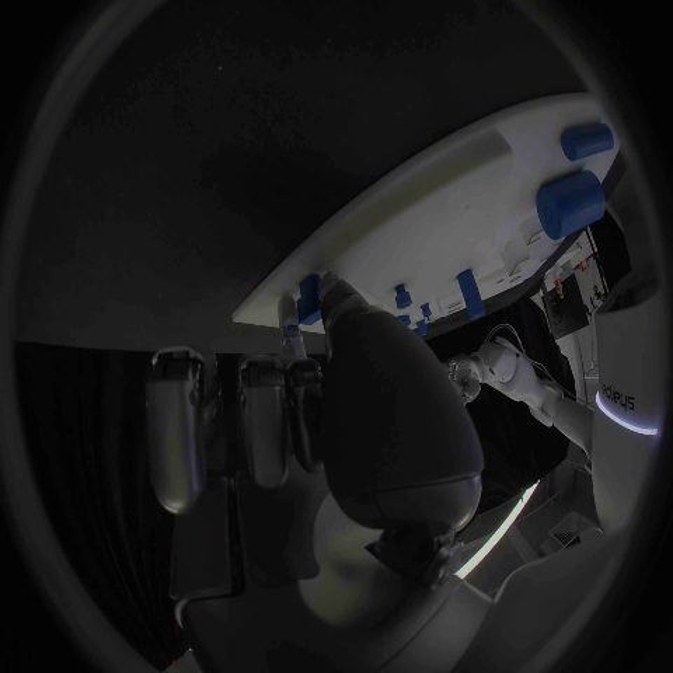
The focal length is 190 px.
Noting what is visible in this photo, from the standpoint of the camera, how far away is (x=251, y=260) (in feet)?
0.387

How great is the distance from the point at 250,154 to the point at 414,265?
119 millimetres

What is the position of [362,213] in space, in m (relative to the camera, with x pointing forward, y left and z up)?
(0.094, -0.016, 0.053)

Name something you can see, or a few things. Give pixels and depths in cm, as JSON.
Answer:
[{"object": "small blue peg", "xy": [309, 297], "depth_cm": 13.1}]

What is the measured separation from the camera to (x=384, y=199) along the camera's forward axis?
86mm

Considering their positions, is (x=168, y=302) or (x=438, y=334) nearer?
(x=168, y=302)

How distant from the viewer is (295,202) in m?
0.089

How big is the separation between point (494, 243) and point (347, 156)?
135 mm

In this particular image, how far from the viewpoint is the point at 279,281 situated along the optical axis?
0.439ft

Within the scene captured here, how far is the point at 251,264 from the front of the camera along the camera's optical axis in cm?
12.2

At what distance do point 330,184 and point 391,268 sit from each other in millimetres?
65

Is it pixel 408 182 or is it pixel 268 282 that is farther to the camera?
pixel 268 282

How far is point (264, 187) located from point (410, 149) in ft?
0.240

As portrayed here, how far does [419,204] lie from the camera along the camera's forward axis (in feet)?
0.255

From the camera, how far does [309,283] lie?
5.22 inches

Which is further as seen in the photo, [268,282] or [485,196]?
[268,282]

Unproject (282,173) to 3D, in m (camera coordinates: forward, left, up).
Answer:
(0.073, 0.023, 0.061)

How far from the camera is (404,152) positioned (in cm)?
7.2
